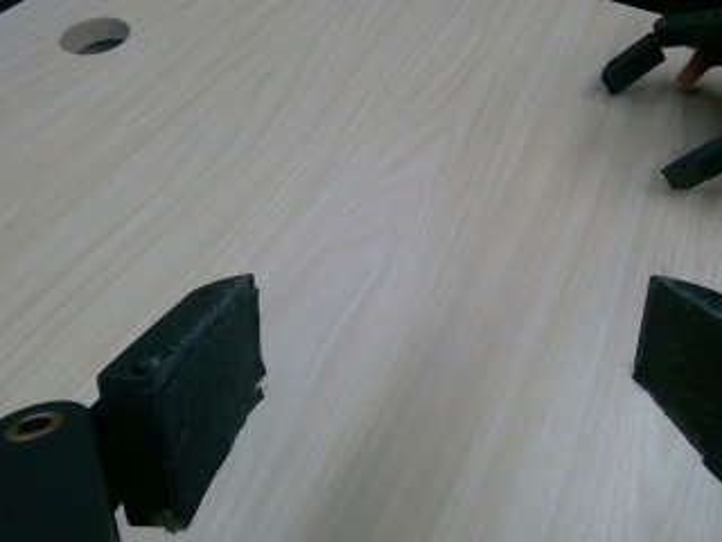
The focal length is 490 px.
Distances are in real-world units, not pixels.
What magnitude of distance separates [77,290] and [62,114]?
0.146 metres

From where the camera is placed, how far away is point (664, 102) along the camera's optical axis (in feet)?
1.082

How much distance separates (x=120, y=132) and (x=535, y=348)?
0.288 metres

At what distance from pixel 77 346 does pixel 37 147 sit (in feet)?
0.500

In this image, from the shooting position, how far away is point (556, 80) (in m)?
0.347

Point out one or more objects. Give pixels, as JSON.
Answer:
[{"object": "padded faces", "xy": [208, 382]}]

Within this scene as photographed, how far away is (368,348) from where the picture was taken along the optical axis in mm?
238

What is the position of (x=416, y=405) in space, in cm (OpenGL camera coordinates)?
(2.6, -6.1, -22.2)

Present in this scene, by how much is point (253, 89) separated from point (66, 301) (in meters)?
0.183

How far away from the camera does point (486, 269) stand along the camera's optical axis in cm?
25.9

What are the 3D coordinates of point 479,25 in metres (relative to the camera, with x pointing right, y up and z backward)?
(0.096, 0.197, -0.386)

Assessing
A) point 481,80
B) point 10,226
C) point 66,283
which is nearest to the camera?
point 66,283

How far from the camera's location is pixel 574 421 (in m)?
0.214

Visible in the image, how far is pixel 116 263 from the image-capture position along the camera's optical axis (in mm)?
272

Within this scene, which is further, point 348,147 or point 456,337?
point 348,147

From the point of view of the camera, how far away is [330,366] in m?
0.234

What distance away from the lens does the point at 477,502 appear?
19.9cm

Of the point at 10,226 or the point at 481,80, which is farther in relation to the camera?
the point at 481,80
